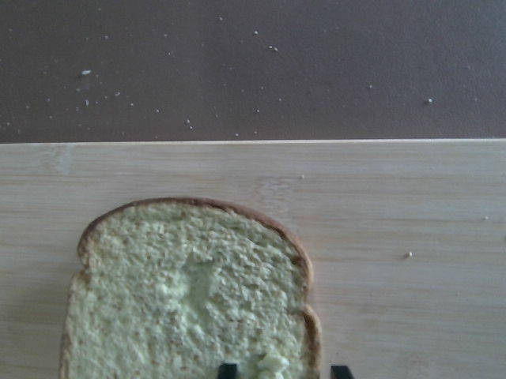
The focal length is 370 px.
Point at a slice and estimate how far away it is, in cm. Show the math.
Pixel: (190, 286)
Edge pixels: (70, 288), (308, 288)
Apparent size = 308 - 70 = 238 px
True size ≈ 10.3 cm
Depth = focal length × true size / apparent size = 370 × 10.3 / 238 = 16.0 cm
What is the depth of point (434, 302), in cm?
15.6
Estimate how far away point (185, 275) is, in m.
0.155
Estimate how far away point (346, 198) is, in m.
0.164
